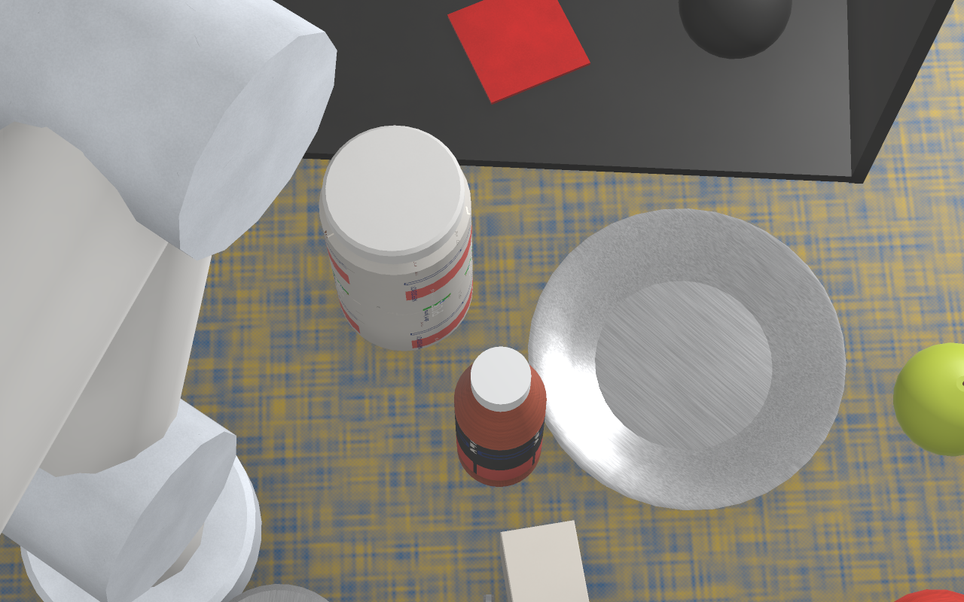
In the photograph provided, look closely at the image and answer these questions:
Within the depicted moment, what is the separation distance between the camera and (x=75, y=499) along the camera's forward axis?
0.77m

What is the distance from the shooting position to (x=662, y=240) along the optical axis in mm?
1017

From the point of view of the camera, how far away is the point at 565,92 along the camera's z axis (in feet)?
3.47

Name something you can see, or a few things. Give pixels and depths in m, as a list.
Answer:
- jar (398,236): 0.874 m
- plate (687,359): 1.003 m

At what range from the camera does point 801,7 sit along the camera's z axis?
1076mm

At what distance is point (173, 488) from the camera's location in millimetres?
782

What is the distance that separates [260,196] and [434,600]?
35.7cm

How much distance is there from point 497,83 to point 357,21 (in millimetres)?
96

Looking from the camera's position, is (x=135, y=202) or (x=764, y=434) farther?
(x=764, y=434)

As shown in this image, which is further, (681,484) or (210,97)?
(681,484)

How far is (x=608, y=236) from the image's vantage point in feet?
3.32

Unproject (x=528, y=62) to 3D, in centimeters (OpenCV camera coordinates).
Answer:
(2.8, -14.4, 106.0)

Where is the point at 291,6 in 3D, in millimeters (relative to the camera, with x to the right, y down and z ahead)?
(-117, -181, 1077)

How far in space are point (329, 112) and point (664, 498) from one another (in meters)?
0.31

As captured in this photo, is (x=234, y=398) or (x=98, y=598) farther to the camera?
(x=234, y=398)

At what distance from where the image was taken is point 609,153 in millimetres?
1042

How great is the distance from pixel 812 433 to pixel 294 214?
0.33m

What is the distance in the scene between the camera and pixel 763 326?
3.310ft
